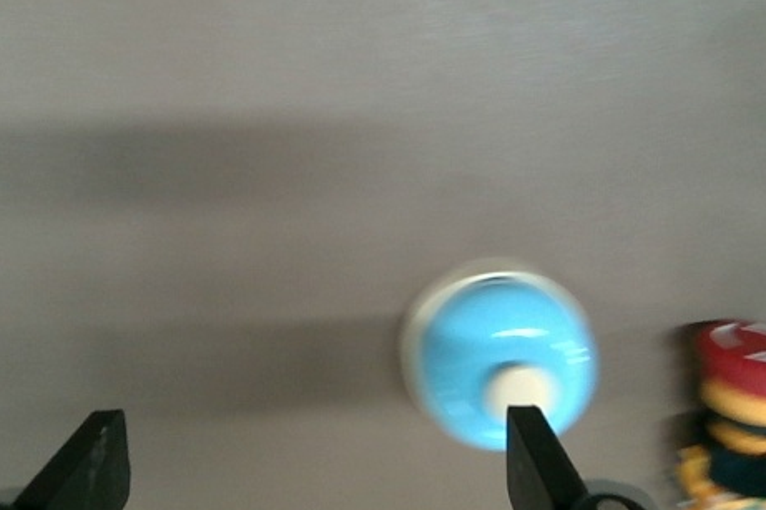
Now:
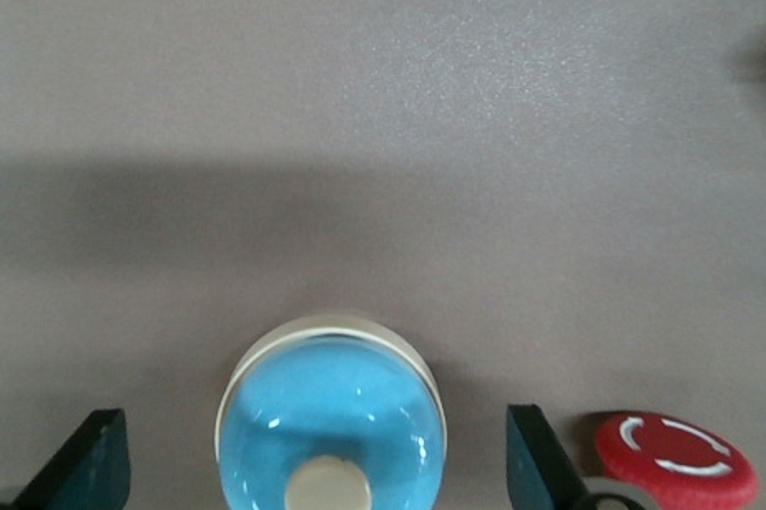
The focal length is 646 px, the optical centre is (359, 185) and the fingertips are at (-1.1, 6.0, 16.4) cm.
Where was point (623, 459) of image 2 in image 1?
[718, 356]
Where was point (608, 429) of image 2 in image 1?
[705, 334]
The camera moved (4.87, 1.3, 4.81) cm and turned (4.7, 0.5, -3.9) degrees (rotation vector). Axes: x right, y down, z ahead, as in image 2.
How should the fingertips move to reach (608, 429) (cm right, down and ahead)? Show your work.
Same point in image 1: (705, 334)
Lens distortion: small
Without the rotation = (705, 334) rotated by (-4.7, -0.5, 3.9) degrees = (693, 414)
Shift in x = 693 - 608 = 85 px
Pixels from centre = 693 - 359 = 334 px
Depth = (focal length * move right - pixels from centre * move ahead) / shift = (646 * 4.87 - 334 * 4.81) / 85 = (3146.02 - 1606.54) / 85 = 1539.48 / 85 = 18.1 cm
Right of the camera = (x - centre x) * depth / focal length = (608 - 359) * 18.1 / 646 = 7.0 cm
Down from the camera = (y - centre y) * depth / focal length = (429 - 185) * 18.1 / 646 = 6.8 cm
Offset = (right, down, depth) - fingertips = (7.0, 6.8, 18.1) - (-1.1, 6.0, 16.4) = (8.1, 0.8, 1.7) cm
Would closing now pinch that exact spot? no
